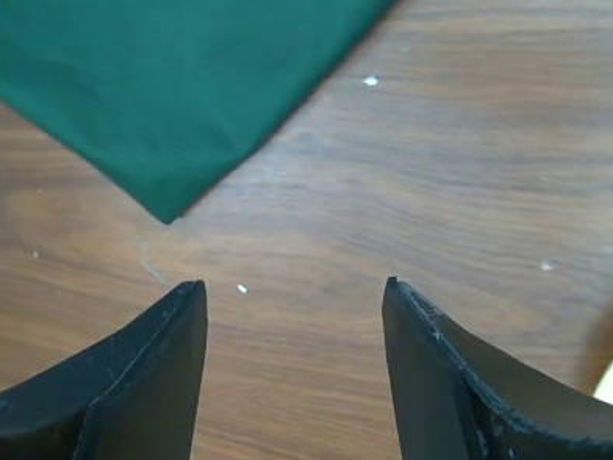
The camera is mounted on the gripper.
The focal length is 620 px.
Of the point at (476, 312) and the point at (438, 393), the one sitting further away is the point at (476, 312).
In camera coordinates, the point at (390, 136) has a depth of 30 cm.
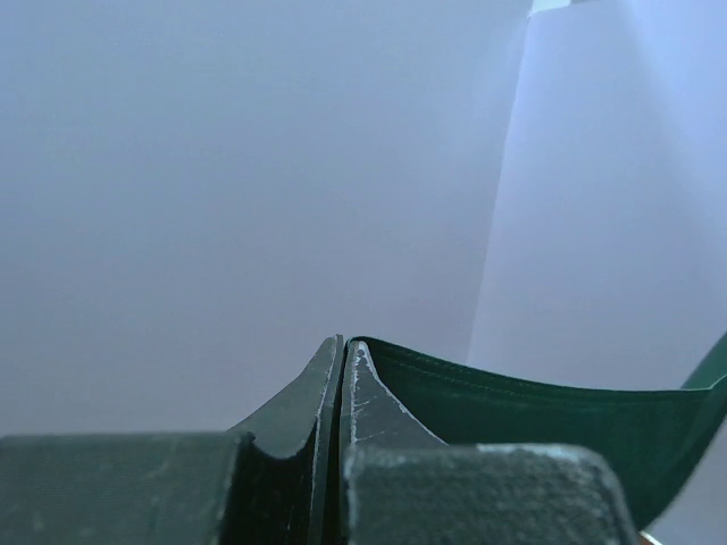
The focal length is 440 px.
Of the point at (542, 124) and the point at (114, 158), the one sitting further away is the point at (542, 124).
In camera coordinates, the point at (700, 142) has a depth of 72 cm.
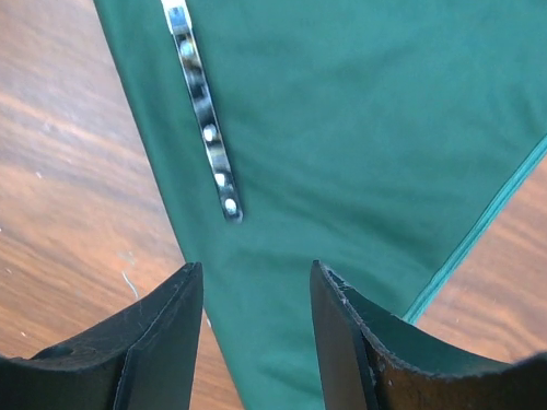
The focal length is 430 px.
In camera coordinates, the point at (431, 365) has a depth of 6 cm.
